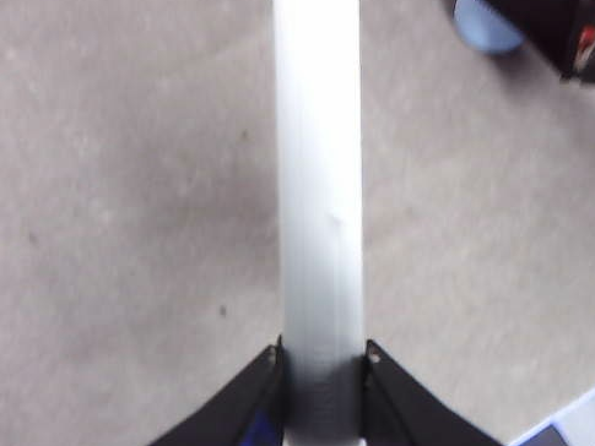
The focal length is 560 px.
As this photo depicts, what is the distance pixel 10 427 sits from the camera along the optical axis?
30.9 cm

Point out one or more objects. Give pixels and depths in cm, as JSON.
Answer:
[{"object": "cup", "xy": [487, 31], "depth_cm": 39.7}]

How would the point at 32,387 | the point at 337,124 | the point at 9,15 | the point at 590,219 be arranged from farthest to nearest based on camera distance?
1. the point at 9,15
2. the point at 590,219
3. the point at 32,387
4. the point at 337,124

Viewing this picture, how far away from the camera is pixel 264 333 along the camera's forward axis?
1.090 ft

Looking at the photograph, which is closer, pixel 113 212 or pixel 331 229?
pixel 331 229

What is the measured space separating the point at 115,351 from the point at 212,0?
0.839ft

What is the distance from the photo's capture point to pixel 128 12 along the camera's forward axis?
40.9 cm

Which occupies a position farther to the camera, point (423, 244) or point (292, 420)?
point (423, 244)

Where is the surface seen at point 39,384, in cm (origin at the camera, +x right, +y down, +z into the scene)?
(-14.4, 9.1, 31.7)

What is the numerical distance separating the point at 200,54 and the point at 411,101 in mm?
151

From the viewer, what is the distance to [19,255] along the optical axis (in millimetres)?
343

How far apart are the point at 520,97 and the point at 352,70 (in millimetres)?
329

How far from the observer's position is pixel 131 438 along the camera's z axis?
30.9 cm

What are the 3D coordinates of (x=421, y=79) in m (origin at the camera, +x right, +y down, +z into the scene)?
(0.089, -0.103, 0.401)

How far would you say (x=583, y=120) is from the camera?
396 mm

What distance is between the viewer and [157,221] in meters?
0.355

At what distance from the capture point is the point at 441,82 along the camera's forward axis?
401 mm

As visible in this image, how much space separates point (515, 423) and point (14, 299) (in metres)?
0.304
